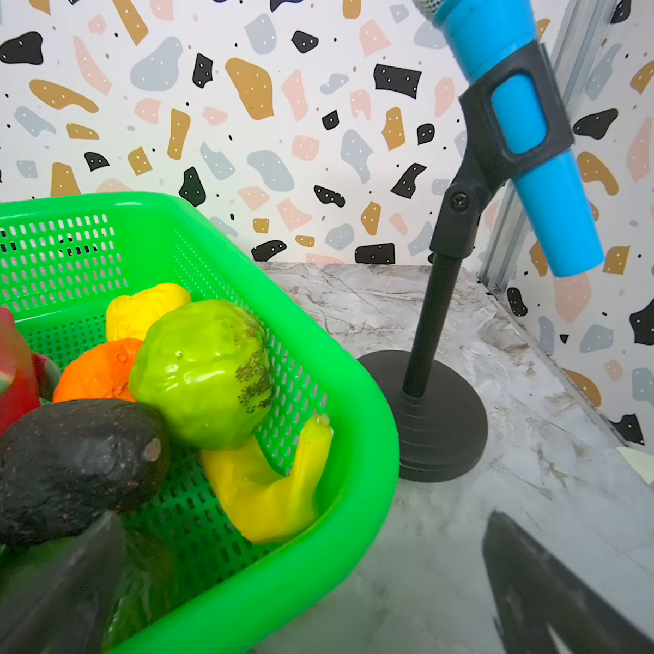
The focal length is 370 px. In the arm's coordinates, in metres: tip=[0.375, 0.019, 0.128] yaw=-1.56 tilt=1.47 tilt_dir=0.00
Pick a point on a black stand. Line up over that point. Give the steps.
Black stand: pixel (434, 418)
Where the gripper would land: (296, 573)
Error right in the picture ≈ 0.100 m
Error up in the picture ≈ 0.131 m
Picture right, in the arm's axes = (cos(yaw), sin(yaw)) = (cos(-1.56), sin(-1.56)) = (0.011, -1.000)
Picture up, in the arm's axes = (-sin(yaw), cos(yaw)) = (1.000, 0.011)
Move = error right · picture right + error up · picture up = 0.100 · (0.011, -1.000) + 0.131 · (1.000, 0.011) = (0.132, -0.099) m
New position = tip + move = (0.375, 0.019) + (0.132, -0.099) = (0.507, -0.080) m
Length of the move = √(0.132² + (-0.099)²) = 0.165 m
Already lined up (within 0.02 m)? 0.165 ≥ 0.02, so no
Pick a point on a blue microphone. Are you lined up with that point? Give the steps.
Blue microphone: pixel (526, 129)
Where the gripper would land: (296, 573)
Error right in the picture ≈ 0.096 m
Error up in the picture ≈ 0.127 m
Picture right, in the arm's axes = (cos(yaw), sin(yaw)) = (cos(-1.56), sin(-1.56)) = (0.011, -1.000)
Picture up, in the arm's axes = (-sin(yaw), cos(yaw)) = (1.000, 0.011)
Move = error right · picture right + error up · picture up = 0.096 · (0.011, -1.000) + 0.127 · (1.000, 0.011) = (0.128, -0.095) m
New position = tip + move = (0.375, 0.019) + (0.128, -0.095) = (0.503, -0.076) m
Length of the move = √(0.128² + (-0.095)²) = 0.159 m
Lined up (within 0.02 m)? 0.159 ≥ 0.02, so no
